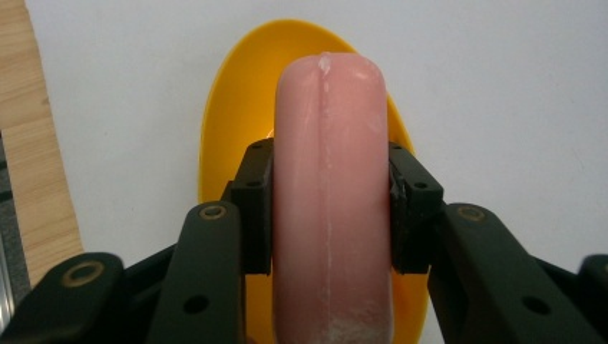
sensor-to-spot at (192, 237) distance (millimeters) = 65
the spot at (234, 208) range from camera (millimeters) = 74
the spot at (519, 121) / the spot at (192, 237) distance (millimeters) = 178
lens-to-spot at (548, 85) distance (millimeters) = 172
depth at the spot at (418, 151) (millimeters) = 162
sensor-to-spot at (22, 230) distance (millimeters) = 171
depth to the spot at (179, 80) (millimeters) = 170
